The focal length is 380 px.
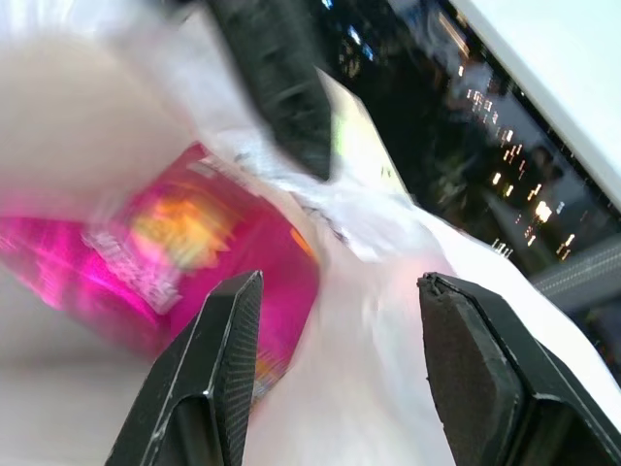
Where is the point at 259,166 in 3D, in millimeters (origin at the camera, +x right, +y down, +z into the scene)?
(-17, -24, 140)

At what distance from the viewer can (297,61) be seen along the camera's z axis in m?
0.118

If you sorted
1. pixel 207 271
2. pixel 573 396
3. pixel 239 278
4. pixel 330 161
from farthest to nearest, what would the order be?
pixel 207 271
pixel 330 161
pixel 239 278
pixel 573 396

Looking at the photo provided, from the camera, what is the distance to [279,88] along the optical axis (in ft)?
0.399

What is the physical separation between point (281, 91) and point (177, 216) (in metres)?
0.183

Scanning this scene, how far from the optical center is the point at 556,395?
0.197 feet

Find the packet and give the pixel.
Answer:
(185, 252)

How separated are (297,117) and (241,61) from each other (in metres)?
0.025

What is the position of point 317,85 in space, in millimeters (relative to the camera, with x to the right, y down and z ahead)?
(4, -47, 123)

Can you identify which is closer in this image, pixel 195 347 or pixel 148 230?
pixel 195 347

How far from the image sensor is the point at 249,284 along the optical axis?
9.0cm

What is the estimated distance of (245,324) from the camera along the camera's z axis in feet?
0.280

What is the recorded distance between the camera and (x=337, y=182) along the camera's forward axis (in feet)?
0.460

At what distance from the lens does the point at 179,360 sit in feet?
0.225

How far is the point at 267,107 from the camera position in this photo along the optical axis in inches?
4.88

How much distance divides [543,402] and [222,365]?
2.10 inches

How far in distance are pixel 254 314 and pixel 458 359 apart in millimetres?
48

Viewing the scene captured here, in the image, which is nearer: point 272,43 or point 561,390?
point 561,390
